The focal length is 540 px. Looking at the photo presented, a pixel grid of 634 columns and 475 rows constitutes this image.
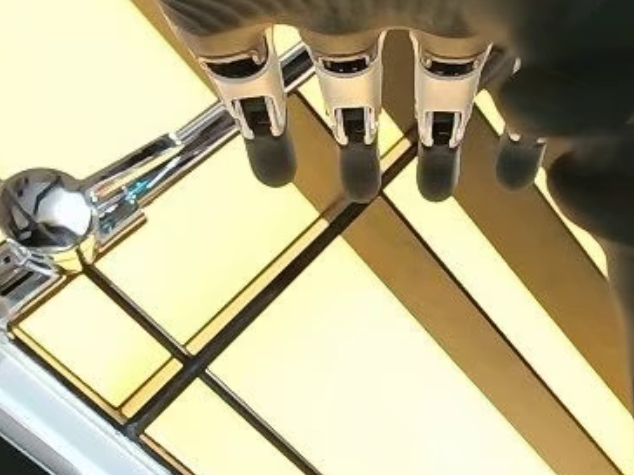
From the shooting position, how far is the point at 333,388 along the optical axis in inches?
35.18

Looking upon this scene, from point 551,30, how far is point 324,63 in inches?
3.51

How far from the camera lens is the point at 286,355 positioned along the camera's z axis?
86.8 cm

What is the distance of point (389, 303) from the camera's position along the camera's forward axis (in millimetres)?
936

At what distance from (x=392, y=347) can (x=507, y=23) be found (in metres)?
0.911

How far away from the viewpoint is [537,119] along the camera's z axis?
0.063 metres

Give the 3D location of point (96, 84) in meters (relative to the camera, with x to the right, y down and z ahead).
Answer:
(-0.304, -0.211, 0.838)

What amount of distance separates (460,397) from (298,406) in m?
0.321

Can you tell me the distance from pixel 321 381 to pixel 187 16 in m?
0.840

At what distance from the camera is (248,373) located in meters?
0.843

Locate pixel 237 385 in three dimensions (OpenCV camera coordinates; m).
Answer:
(-0.120, 0.228, 0.836)

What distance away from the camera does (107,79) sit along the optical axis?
843 millimetres

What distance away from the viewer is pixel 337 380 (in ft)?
2.944

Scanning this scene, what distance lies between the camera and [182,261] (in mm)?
802

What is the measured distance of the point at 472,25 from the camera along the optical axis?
67 millimetres

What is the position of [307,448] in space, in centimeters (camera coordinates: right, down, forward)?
(-1.6, 34.5, 86.9)

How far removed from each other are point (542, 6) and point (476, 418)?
1.046 meters
